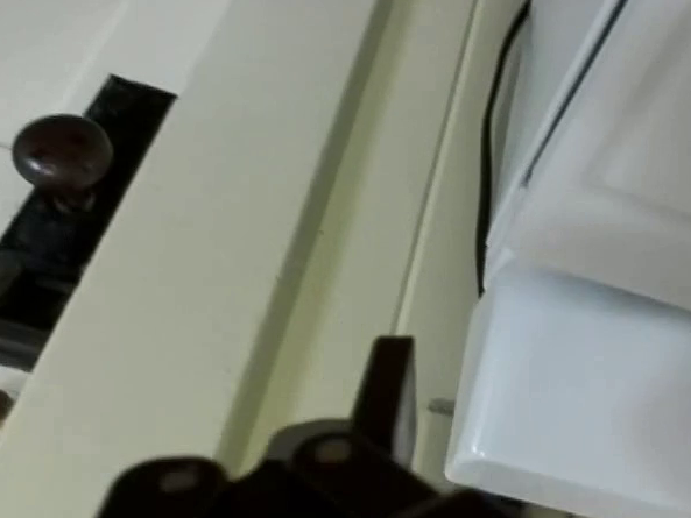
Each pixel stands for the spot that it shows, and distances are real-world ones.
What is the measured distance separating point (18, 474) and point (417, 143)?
0.904 feet

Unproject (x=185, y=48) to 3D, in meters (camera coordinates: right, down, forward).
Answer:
(-0.121, -0.164, 0.698)

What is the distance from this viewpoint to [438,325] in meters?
0.449

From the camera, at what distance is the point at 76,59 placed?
0.683 m

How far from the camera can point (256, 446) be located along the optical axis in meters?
0.407

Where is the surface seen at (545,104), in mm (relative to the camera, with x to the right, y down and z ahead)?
(70, -55, 294)

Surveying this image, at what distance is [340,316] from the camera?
44.8 cm

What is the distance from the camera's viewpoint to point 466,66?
555mm

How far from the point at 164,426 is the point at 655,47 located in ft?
0.859

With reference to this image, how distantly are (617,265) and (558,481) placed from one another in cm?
10.0

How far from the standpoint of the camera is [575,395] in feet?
1.192

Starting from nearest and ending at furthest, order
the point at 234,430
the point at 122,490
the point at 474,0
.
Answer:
1. the point at 122,490
2. the point at 234,430
3. the point at 474,0

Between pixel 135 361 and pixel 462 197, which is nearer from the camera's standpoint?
pixel 135 361

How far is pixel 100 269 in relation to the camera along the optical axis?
1.406 feet

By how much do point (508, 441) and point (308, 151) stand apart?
0.671 ft

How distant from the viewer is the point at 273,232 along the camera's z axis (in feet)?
1.469

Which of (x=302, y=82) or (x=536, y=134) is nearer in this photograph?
(x=536, y=134)

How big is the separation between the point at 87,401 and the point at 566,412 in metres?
0.208

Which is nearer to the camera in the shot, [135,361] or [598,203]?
[598,203]

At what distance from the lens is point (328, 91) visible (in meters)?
0.507

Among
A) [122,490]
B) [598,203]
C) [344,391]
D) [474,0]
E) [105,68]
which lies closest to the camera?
[122,490]

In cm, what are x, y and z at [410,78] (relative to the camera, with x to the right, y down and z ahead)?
(4.2, -11.5, 54.5)

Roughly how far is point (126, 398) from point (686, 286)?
24.5 cm
